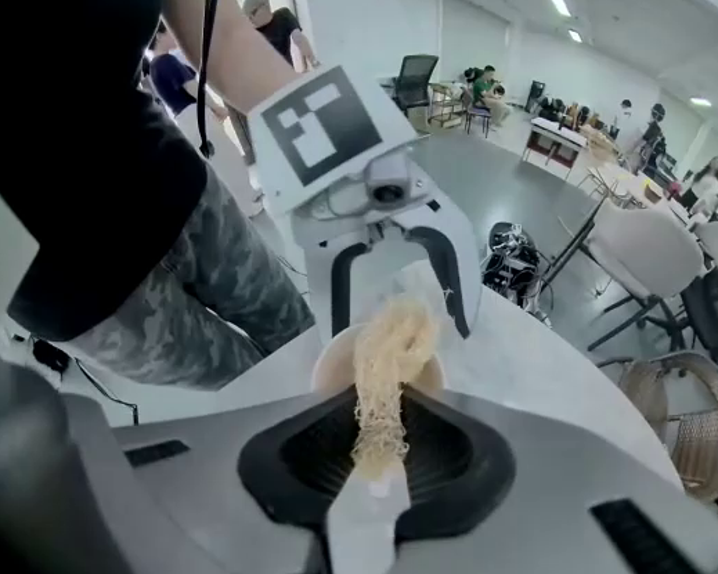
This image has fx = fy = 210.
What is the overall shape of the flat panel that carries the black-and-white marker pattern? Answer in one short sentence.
The panel is roughly rectangular.
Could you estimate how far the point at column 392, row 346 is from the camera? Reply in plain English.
Along the camera's viewing axis, the point at column 392, row 346 is 4.0in out.
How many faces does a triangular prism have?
Five faces
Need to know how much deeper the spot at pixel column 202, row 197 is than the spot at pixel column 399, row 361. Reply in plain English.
From the camera, the spot at pixel column 202, row 197 is more distant than the spot at pixel column 399, row 361 by 5.4in.
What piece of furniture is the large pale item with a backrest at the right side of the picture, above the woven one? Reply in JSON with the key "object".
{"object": "chair"}
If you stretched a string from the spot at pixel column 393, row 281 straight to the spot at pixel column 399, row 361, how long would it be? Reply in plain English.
The 3D distance between the spot at pixel column 393, row 281 and the spot at pixel column 399, row 361 comes to 6.7in.
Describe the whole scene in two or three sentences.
A wide-angle view shows a gripper close to a clump of pale, noodle-like strands over a container on a light table. A person in camouflage trousers and a black top stands on the left, beside a device with a black-and-white marker. Behind them is a bright room with chairs, tables, equipment and several other people.
